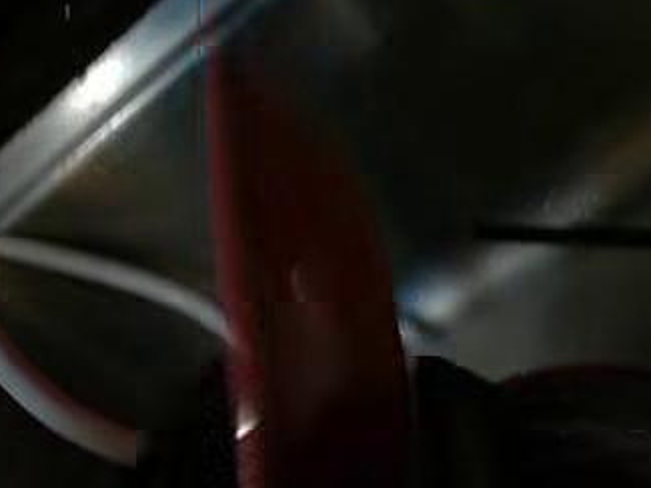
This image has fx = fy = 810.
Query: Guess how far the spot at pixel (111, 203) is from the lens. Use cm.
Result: ~34.0 centimeters
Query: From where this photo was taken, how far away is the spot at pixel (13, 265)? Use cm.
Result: ~35.1 centimeters
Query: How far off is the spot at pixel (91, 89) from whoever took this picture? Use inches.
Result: ~12.5 inches
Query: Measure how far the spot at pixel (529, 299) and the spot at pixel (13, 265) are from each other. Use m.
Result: ~0.232 meters
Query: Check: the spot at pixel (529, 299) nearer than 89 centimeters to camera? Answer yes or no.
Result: yes
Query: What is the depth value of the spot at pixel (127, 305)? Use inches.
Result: ~14.3 inches
